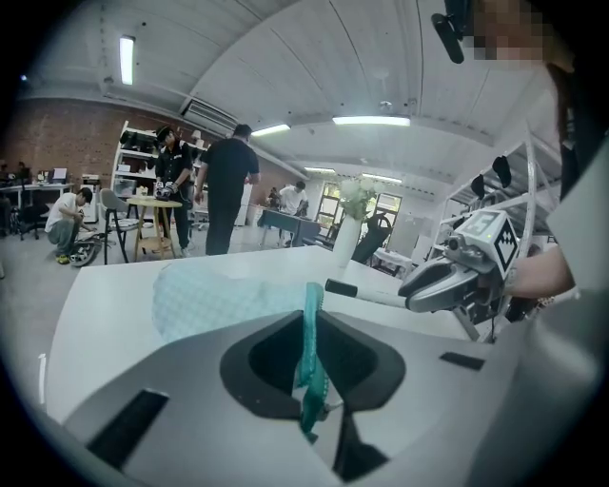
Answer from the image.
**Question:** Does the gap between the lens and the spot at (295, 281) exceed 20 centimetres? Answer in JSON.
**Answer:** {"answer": true}

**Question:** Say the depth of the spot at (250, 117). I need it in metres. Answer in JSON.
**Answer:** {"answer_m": 2.663}

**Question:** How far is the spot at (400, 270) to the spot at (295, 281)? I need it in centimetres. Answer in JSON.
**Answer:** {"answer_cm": 207.9}

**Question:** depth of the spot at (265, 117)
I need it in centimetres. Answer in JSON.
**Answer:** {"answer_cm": 262.9}

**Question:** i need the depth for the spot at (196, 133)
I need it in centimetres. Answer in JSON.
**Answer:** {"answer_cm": 226.2}

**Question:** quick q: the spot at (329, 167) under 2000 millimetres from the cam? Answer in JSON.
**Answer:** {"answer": false}

